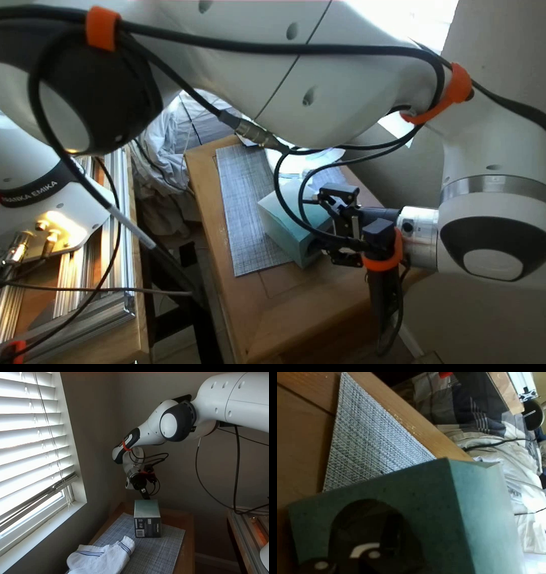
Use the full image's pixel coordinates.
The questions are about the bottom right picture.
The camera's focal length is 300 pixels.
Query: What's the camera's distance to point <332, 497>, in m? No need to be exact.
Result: 0.18 metres
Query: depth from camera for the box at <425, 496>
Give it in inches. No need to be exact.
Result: 6 inches
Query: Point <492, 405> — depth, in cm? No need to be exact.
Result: 68 centimetres
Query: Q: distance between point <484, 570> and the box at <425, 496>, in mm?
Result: 47 millimetres
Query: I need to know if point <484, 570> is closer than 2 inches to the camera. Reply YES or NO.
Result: NO
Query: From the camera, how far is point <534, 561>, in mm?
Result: 498 millimetres
